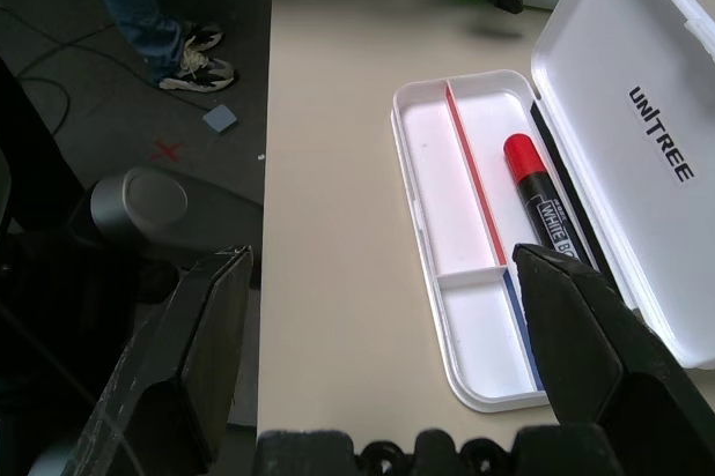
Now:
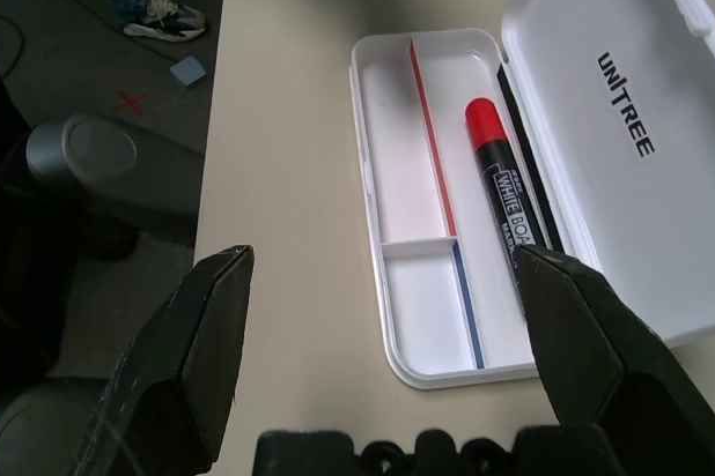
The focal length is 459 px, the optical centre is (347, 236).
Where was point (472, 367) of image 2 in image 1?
[532, 390]
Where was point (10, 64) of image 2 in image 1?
[59, 122]
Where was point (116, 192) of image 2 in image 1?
[171, 238]
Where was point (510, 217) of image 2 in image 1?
[557, 244]
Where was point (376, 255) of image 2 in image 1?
[431, 287]
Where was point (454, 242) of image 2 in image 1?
[504, 270]
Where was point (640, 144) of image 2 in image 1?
[679, 170]
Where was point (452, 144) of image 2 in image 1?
[494, 179]
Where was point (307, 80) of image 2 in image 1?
[352, 127]
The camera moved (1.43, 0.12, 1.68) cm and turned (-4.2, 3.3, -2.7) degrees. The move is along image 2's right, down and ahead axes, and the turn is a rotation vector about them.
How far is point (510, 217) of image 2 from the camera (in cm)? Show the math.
Same point in image 1: (557, 244)
Lens distortion: small
Corrected for the turn = (557, 244) rotated by (4.2, -3.3, 2.7) degrees = (526, 220)
Shift in x = 526 - 510 = 16 px
Pixels from centre = 526 - 347 = 179 px
Depth = (focal length * move right - pixels from centre * move ahead) / shift = (459 * 1.43 - 179 * 1.68) / 16 = (656.37 - 300.72) / 16 = 355.65 / 16 = 22.2 cm
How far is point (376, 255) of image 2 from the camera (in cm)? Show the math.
Same point in image 1: (431, 287)
Lens distortion: small
Corrected for the turn = (431, 287) rotated by (4.2, -3.3, 2.7) degrees = (402, 256)
Shift in x = 402 - 376 = 26 px
Pixels from centre = 402 - 347 = 55 px
Depth = (focal length * move right - pixels from centre * move ahead) / shift = (459 * 1.43 - 55 * 1.68) / 26 = (656.37 - 92.4) / 26 = 563.97 / 26 = 21.7 cm
